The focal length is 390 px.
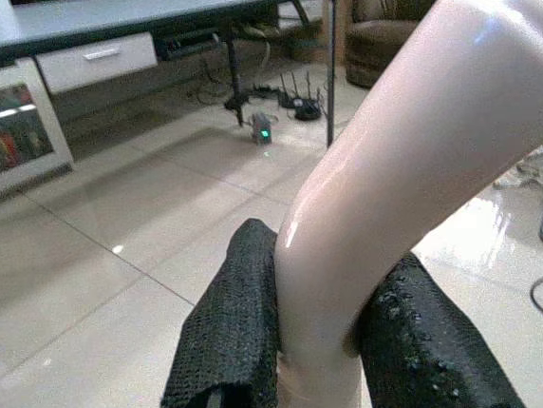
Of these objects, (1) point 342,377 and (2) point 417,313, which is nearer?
(2) point 417,313

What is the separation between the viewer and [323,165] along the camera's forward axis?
0.225 ft

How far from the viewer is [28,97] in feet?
4.572

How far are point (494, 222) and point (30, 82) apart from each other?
1.619 m

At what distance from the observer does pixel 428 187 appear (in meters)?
0.061

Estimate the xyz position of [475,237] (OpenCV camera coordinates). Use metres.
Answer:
(0.589, 0.096, 1.097)

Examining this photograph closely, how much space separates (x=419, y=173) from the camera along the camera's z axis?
0.060 metres

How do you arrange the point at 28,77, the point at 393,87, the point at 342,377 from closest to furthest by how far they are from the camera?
the point at 393,87, the point at 342,377, the point at 28,77

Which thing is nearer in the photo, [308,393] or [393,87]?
[393,87]

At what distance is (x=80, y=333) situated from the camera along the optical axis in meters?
0.911

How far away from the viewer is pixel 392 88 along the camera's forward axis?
0.058 meters

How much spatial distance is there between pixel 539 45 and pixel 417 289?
0.137ft

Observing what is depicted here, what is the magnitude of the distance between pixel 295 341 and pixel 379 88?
1.94 inches

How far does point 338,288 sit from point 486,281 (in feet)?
3.447

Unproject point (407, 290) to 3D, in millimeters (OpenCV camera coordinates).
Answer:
(23, 15, 64)

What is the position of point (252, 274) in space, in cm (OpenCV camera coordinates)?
(-0.3, 1.2, 6.5)

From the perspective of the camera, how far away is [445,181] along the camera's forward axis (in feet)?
0.197

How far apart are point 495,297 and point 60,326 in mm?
1055

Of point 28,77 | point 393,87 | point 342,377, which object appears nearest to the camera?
point 393,87

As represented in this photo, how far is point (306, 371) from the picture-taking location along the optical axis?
0.080 meters

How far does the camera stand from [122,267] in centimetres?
108.9

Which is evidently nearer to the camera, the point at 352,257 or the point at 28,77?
the point at 352,257

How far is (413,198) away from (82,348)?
0.989 meters
